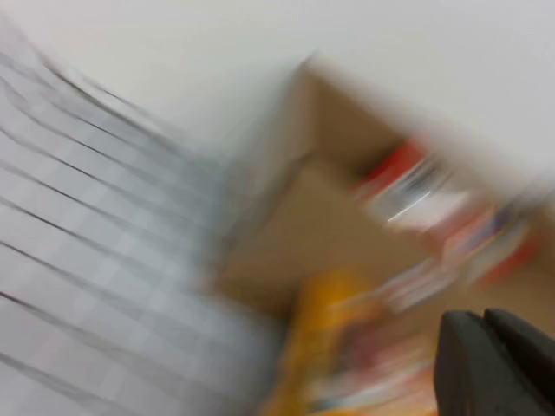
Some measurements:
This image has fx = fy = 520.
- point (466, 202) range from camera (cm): 53.9
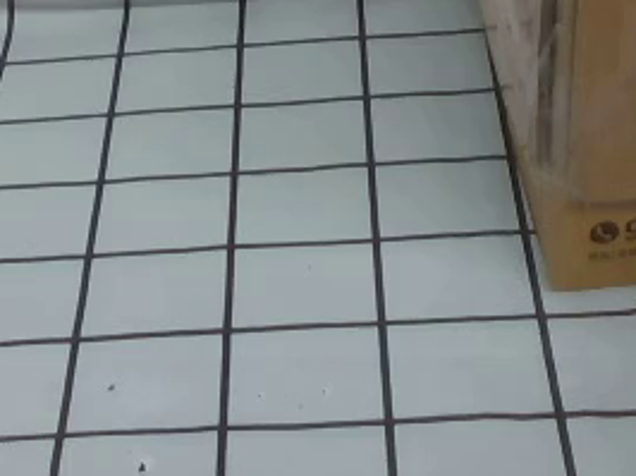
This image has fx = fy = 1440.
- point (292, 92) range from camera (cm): 52.3
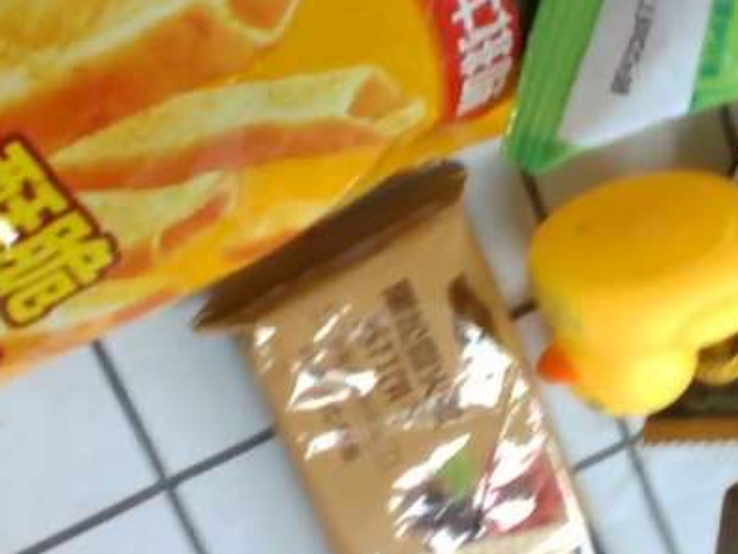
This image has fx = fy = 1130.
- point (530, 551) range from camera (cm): 25.8
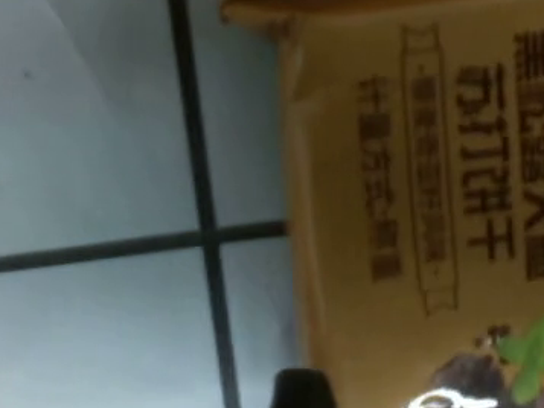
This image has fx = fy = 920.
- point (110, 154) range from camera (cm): 14.2
